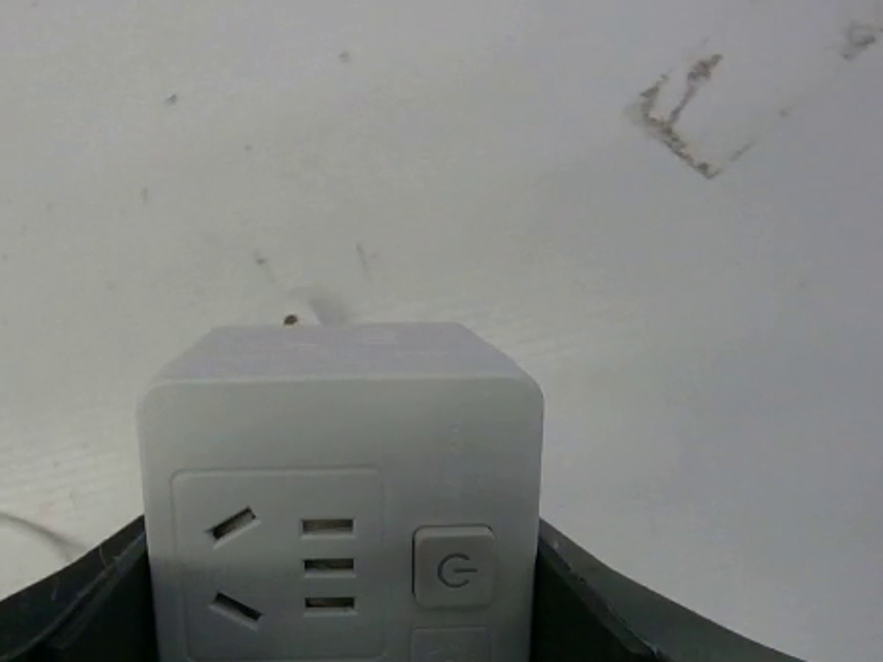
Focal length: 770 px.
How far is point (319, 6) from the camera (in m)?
0.319
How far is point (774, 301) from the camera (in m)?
0.294
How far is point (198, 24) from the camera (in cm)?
32.5
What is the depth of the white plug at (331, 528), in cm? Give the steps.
Actual size ≈ 5.5 cm
Edge pixels: (147, 532), (536, 525)
Size in pixels = √((536 − 147)² + (532 − 525)²) = 389 px
Depth = focal length × actual size / size in pixels = 770 × 5.5 / 389 = 10.9 cm
